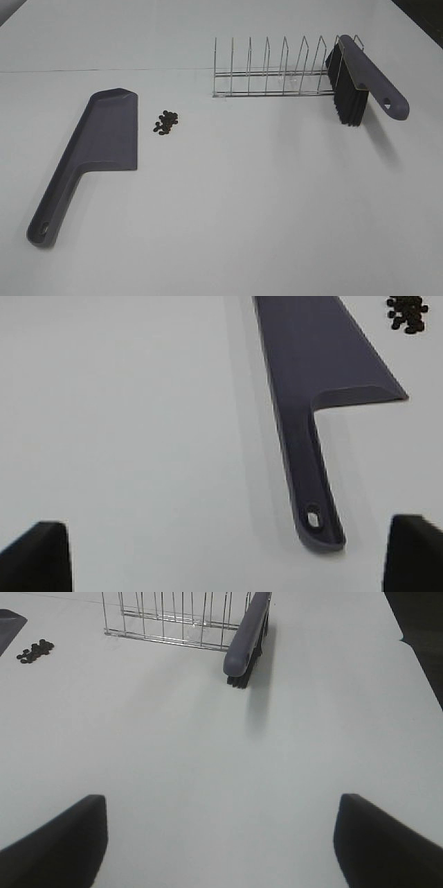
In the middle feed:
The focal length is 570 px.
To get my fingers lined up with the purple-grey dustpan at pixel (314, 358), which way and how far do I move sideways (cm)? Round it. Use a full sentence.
The sideways correction needed to align the end effector with the purple-grey dustpan at pixel (314, 358) is 9 centimetres right.
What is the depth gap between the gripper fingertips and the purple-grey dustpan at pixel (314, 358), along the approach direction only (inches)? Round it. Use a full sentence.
Along the tool axis, the purple-grey dustpan at pixel (314, 358) sits beyond the tool tip by 16 inches.
